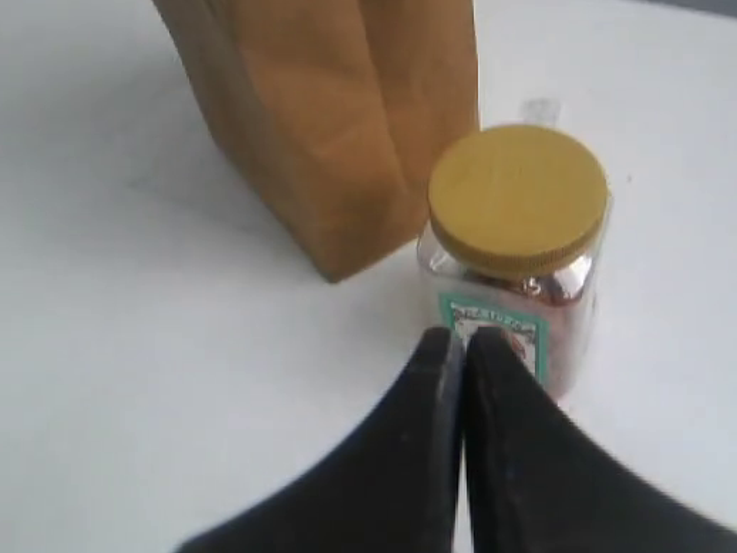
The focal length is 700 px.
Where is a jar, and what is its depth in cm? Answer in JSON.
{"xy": [520, 194], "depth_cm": 36.1}
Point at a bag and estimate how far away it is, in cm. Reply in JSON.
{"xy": [320, 23], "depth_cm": 37.1}
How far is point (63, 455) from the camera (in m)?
0.460
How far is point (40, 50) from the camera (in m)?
0.743
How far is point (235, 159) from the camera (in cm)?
57.3
